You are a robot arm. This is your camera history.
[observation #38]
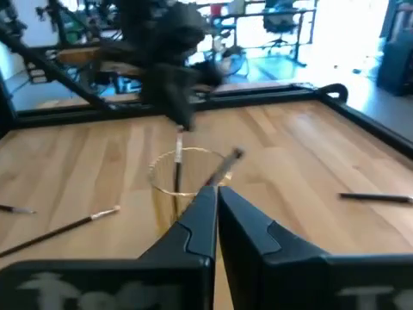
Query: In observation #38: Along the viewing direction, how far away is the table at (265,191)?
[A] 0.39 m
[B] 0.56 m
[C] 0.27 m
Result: [A] 0.39 m
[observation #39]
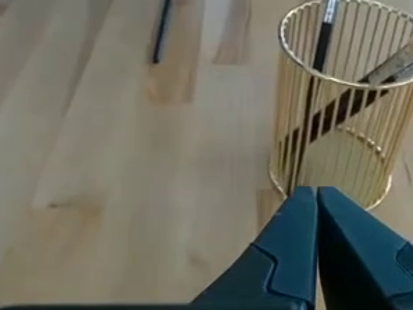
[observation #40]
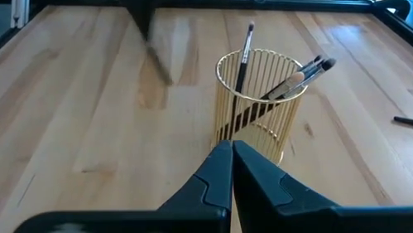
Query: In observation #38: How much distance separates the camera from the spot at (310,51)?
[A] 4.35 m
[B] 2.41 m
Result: [A] 4.35 m
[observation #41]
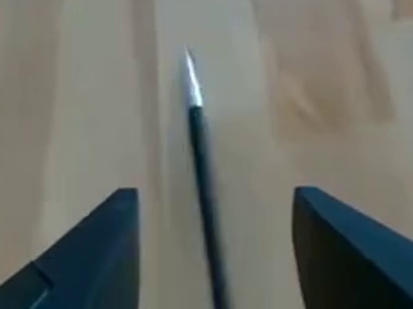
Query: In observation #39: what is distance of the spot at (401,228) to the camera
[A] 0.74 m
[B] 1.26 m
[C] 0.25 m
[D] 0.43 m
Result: [C] 0.25 m
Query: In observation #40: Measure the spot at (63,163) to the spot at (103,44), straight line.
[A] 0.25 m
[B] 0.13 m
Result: [A] 0.25 m
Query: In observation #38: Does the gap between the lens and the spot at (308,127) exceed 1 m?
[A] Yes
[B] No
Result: [B] No
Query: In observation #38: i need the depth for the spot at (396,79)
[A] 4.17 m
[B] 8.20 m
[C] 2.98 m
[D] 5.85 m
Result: [C] 2.98 m
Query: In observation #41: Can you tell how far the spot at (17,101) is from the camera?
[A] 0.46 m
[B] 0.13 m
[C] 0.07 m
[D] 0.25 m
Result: [D] 0.25 m
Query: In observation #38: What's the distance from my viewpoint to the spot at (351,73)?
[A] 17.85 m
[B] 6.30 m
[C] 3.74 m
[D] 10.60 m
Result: [C] 3.74 m
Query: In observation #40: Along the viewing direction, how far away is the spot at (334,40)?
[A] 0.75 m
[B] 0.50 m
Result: [B] 0.50 m
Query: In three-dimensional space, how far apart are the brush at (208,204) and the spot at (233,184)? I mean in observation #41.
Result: 0.01 m.
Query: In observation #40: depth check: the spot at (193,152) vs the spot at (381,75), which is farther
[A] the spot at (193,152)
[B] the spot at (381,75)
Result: [B] the spot at (381,75)
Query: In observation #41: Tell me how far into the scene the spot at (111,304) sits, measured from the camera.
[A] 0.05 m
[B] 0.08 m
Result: [B] 0.08 m
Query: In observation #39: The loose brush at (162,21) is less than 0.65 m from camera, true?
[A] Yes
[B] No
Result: [A] Yes
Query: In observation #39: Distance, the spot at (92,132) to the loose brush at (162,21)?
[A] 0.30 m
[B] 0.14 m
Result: [B] 0.14 m
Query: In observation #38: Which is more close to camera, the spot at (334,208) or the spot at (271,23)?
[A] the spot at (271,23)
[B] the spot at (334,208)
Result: [B] the spot at (334,208)
